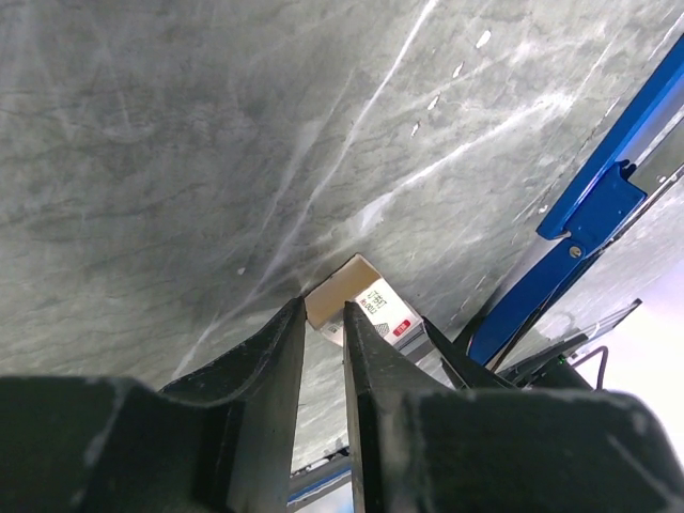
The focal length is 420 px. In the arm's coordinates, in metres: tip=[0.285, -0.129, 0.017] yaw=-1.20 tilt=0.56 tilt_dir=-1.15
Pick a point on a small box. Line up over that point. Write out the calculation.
Small box: at (357, 282)
Spot straight below the gripper: (322, 307)
Error right in the picture ≈ 0.014 m
Error up in the picture ≈ 0.005 m
Picture right, in the arm's axes = (cos(yaw), sin(yaw)) = (cos(-1.20), sin(-1.20)) = (0.362, -0.932)
Picture up, in the arm's axes = (-sin(yaw), cos(yaw)) = (0.932, 0.362)
Move = error right × picture right + error up × picture up = 0.014 × (0.362, -0.932) + 0.005 × (0.932, 0.362) = (0.010, -0.011) m
Goal = tip + move = (0.285, -0.129) + (0.010, -0.011) = (0.295, -0.140) m
Distance to move = √(0.010² + (-0.011)²) = 0.015 m
Lined up before moving (within 0.02 m)? 0.015 < 0.02, so yes
